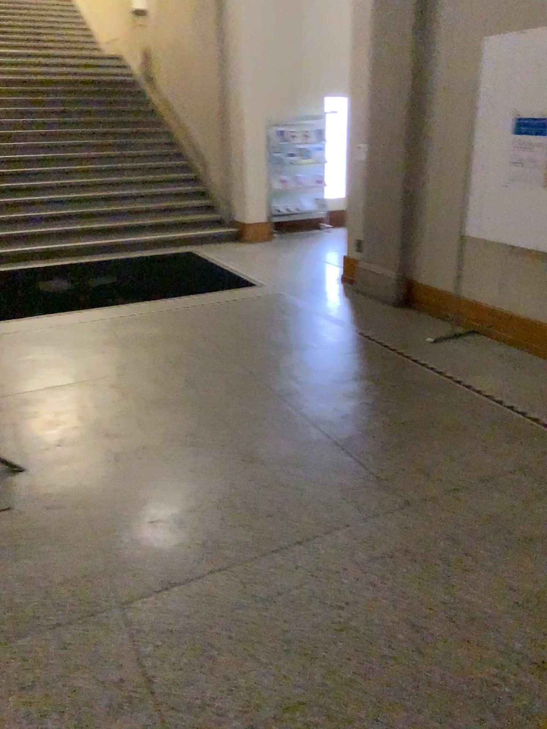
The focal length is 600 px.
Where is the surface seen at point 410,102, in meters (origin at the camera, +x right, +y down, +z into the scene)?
(1.09, -2.00, 4.75)

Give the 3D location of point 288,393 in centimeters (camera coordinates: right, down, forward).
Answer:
(9, 21, 356)

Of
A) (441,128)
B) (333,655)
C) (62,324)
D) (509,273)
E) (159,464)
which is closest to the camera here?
(333,655)

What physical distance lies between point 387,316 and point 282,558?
3.06 metres

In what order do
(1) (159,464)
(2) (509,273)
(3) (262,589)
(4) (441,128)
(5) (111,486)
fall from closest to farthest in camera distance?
(3) (262,589)
(5) (111,486)
(1) (159,464)
(2) (509,273)
(4) (441,128)

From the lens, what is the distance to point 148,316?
4.99 m

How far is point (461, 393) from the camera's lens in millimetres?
3502

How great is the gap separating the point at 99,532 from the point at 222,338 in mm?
2273

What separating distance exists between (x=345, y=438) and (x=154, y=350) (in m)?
1.78

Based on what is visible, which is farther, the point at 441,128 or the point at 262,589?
the point at 441,128

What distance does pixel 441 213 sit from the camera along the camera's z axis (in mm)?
4711

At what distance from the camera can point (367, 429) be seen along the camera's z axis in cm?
311

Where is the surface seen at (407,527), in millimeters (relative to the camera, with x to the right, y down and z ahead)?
(530, 668, 2367)

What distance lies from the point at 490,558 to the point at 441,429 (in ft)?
3.19

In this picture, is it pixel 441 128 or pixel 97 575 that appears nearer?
pixel 97 575

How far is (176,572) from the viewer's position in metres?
2.15

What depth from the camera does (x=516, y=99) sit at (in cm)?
355

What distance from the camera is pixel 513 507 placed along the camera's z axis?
247 centimetres

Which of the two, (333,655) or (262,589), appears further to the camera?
(262,589)

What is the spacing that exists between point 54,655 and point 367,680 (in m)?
0.93

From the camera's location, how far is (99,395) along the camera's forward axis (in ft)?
11.7

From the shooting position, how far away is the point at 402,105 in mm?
4773

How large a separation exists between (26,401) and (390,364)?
2.26 meters
